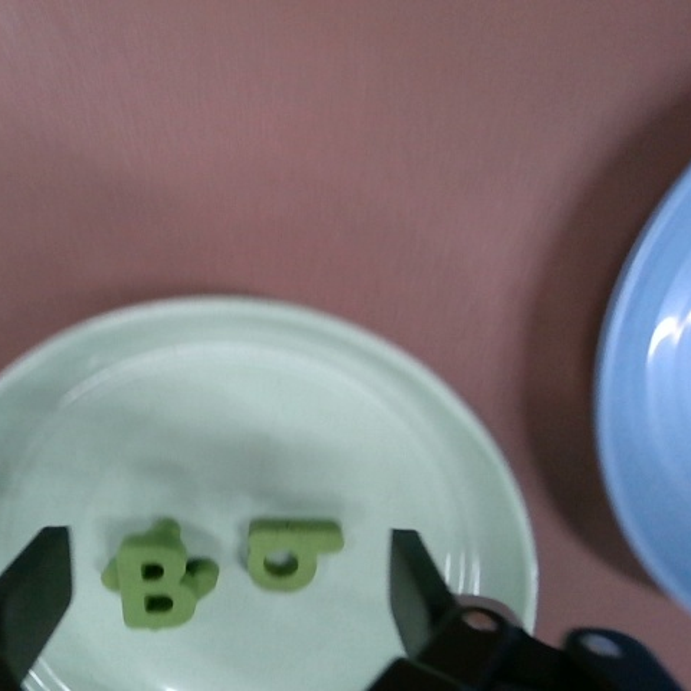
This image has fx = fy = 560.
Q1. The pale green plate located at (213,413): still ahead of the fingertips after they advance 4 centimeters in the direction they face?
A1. no

